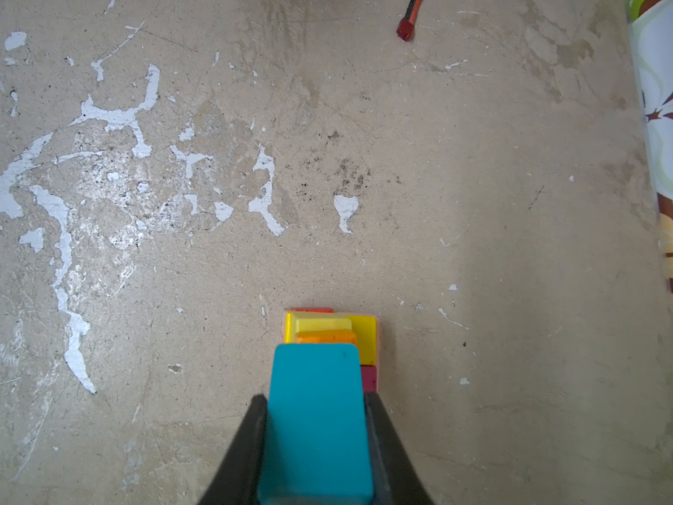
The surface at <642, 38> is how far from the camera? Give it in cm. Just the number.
37
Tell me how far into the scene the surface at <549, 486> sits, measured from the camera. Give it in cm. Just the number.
26
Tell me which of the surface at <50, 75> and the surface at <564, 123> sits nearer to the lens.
surface at <50, 75>
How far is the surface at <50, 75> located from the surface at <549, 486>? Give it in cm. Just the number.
50
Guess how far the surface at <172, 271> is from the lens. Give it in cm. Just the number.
20
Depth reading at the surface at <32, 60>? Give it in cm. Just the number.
19
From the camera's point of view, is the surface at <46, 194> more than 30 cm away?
no
